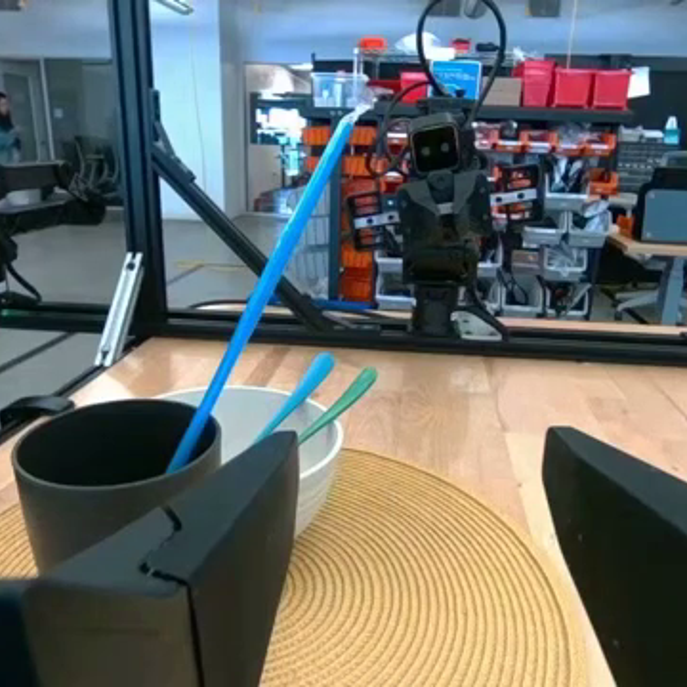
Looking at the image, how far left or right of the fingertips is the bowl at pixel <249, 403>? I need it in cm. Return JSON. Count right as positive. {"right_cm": -9.0}
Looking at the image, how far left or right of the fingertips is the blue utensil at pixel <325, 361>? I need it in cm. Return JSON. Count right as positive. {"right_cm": -3.5}
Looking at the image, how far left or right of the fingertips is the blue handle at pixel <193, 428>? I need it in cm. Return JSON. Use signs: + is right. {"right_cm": -8.0}
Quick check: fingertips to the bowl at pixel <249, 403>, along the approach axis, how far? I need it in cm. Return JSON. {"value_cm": 30.1}
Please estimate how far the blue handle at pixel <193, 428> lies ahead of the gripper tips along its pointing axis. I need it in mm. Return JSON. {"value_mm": 132}
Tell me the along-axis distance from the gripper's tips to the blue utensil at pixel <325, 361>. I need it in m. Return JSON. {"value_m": 0.301}
